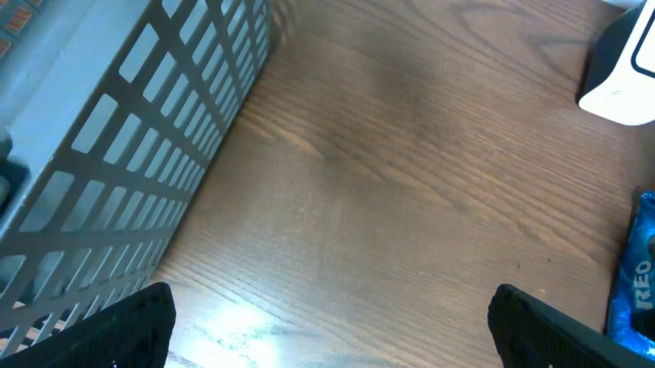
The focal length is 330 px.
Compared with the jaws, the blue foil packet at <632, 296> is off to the right.
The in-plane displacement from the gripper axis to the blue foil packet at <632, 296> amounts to 335 mm to the right and 199 mm down.
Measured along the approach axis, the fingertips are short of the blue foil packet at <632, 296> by 202 mm.
